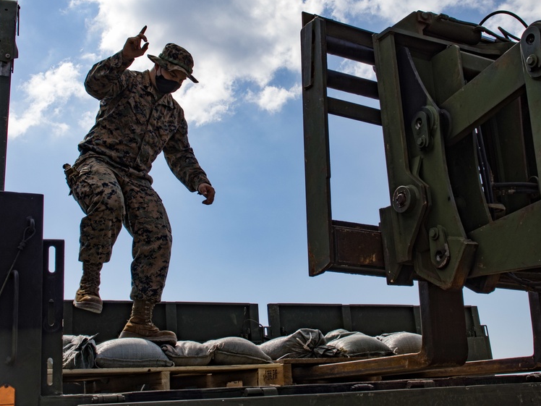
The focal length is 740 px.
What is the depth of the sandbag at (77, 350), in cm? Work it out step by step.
Opposite edges: (79, 334), (79, 369)
Physical size ≈ 15.8 cm
Size in the image = 369 - 334 = 35 px
Depth = focal length * physical size / size in the image = 740 * 15.8 / 35 = 334.1 cm
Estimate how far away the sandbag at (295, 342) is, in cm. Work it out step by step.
Opposite edges: (259, 348), (324, 341)
Physical size ≈ 37.9 cm
Size in the image = sqrt((324 - 259)^2 + (348 - 341)^2) = 65 px
Depth = focal length * physical size / size in the image = 740 * 37.9 / 65 = 431.5 cm
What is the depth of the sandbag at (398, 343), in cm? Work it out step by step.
Opposite edges: (379, 340), (421, 335)
Physical size ≈ 27.9 cm
Size in the image = sqrt((421 - 379)^2 + (340 - 335)^2) = 42 px
Depth = focal length * physical size / size in the image = 740 * 27.9 / 42 = 491.6 cm
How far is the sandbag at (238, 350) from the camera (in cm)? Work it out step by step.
Opposite edges: (211, 361), (271, 359)
Physical size ≈ 30.9 cm
Size in the image = sqrt((271 - 211)^2 + (361 - 359)^2) = 60 px
Depth = focal length * physical size / size in the image = 740 * 30.9 / 60 = 381.1 cm
